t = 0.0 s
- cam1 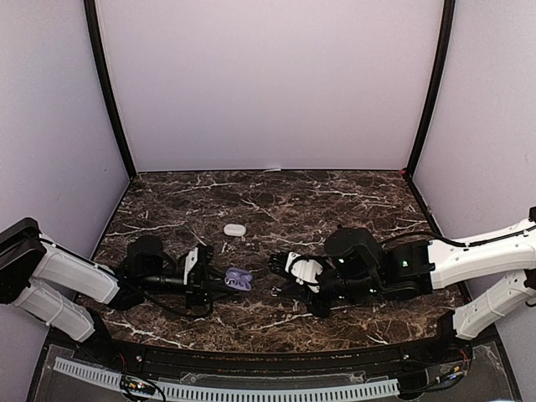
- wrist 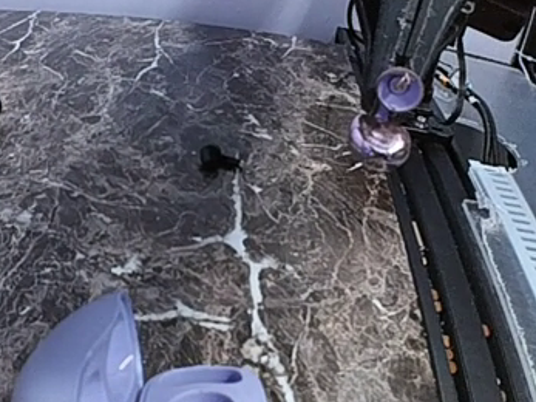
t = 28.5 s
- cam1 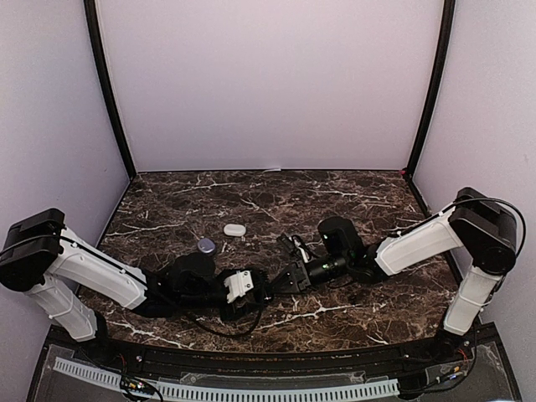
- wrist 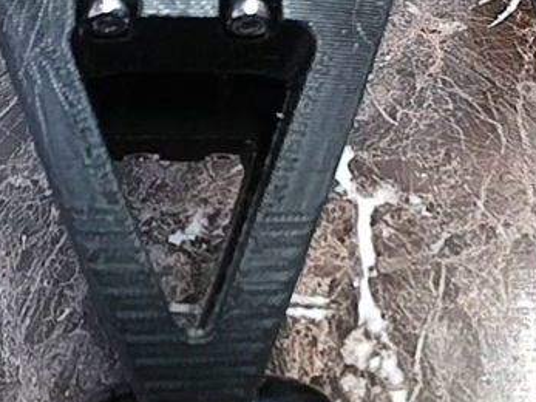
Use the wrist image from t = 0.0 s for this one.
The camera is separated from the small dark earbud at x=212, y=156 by 0.380 meters.
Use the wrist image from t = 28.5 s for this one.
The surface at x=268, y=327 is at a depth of 0.077 meters.
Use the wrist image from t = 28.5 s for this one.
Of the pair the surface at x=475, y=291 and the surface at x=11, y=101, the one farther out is the surface at x=11, y=101.
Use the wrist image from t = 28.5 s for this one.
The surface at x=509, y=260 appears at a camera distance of 0.186 meters.
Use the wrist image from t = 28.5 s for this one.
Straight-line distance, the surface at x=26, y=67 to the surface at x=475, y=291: 0.166 meters.
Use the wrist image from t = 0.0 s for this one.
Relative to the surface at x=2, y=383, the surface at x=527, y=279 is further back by 0.123 meters.
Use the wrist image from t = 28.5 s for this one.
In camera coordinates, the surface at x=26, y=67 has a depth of 0.068 meters.
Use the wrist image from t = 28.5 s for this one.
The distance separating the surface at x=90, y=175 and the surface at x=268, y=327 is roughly 0.034 meters.
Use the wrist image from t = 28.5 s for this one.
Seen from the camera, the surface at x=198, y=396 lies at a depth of 0.074 meters.
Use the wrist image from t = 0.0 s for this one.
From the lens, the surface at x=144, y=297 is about 0.272 meters away.
